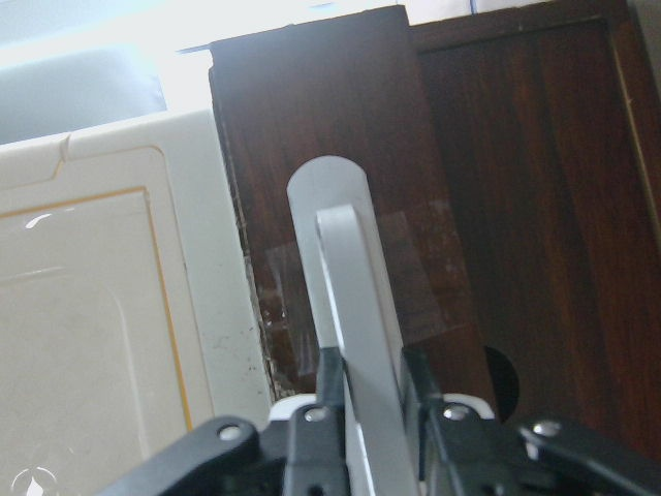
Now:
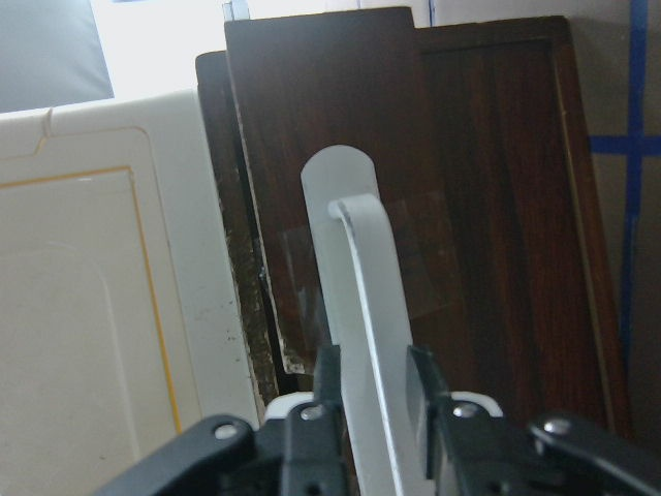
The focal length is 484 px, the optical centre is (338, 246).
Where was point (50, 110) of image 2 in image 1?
[69, 134]
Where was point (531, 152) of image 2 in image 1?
[590, 148]
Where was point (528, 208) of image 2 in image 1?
[590, 213]
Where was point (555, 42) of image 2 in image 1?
[613, 22]
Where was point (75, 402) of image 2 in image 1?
[92, 436]
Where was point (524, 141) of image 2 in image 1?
[581, 136]
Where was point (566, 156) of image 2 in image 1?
[635, 151]
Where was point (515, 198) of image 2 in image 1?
[574, 203]
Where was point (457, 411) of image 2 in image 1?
on the gripper
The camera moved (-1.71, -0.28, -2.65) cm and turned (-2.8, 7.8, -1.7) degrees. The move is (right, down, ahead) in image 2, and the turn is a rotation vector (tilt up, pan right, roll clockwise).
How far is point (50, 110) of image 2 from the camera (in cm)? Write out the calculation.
Match in image 1: (69, 134)
Lens distortion: small
With the camera's turn undone = (69, 134) rotated by (2.8, -7.8, 1.7) degrees = (-25, 87)
Disparity in x = -25 − 50 = -75 px
Pixels from centre = -25 − 338 = -363 px
Depth = (focal length × move right − pixels from centre × move ahead) ÷ disparity = (484 × (-1.71) − (-363) × (-2.65)) ÷ (-75) = (-827.64 − 961.95) ÷ (-75) = -1789.59 ÷ (-75) = 23.9 cm
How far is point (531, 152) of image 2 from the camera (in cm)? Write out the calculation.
Match in image 1: (590, 148)
Lens distortion: small
With the camera's turn undone = (590, 148) rotated by (2.8, -7.8, 1.7) degrees = (516, 136)
Disparity in y = 136 − 152 = -16 px
Pixels from centre = 136 − 246 = -110 px
Depth = (focal length × move down − pixels from centre × move ahead) ÷ disparity = (484 × (-0.28) − (-110) × (-2.65)) ÷ (-16) = (-135.52 − 291.5) ÷ (-16) = -427.02 ÷ (-16) = 26.7 cm
